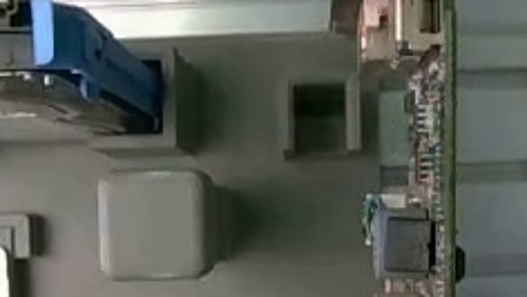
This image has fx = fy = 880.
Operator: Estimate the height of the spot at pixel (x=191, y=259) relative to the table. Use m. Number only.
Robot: 0.140
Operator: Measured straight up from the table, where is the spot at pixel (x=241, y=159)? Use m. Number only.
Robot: 0.000
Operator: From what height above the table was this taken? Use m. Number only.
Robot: 0.369
